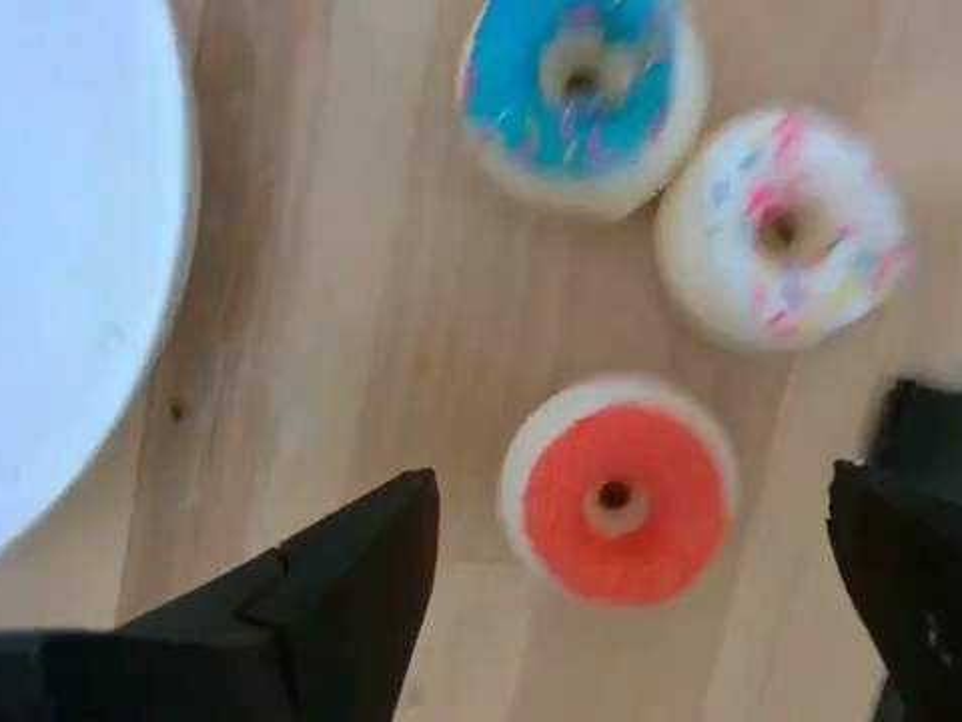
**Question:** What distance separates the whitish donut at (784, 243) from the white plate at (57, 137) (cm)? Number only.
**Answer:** 14.2

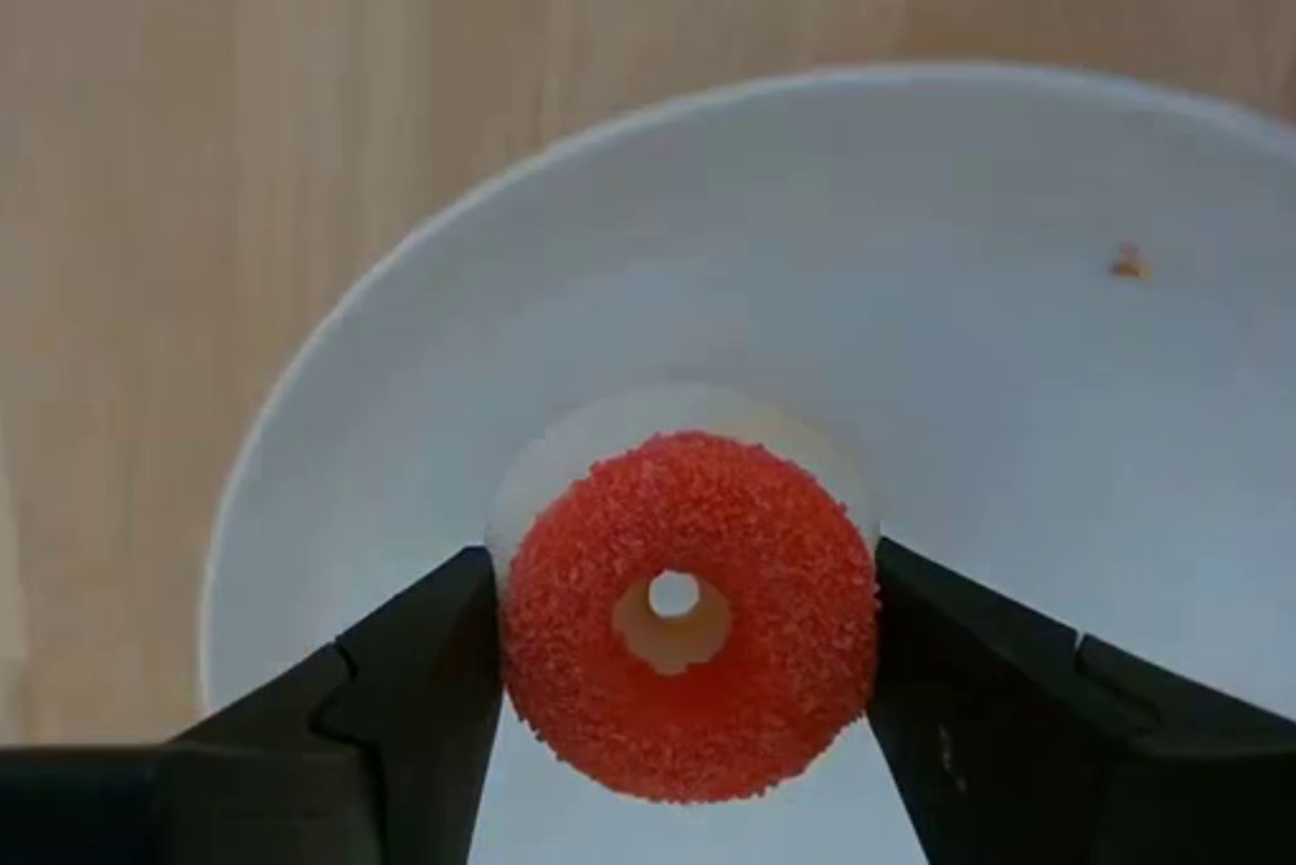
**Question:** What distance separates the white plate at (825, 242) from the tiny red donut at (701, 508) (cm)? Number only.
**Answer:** 4.2

